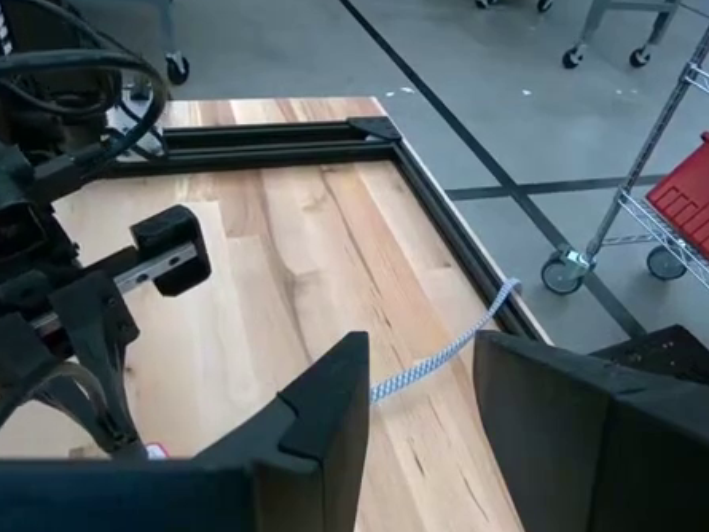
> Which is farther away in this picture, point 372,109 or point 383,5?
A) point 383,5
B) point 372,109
A
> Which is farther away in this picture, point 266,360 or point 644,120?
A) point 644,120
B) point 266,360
A
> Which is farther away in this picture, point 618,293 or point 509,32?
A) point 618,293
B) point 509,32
B
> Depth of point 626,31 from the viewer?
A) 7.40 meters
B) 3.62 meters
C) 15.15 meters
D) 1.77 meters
B
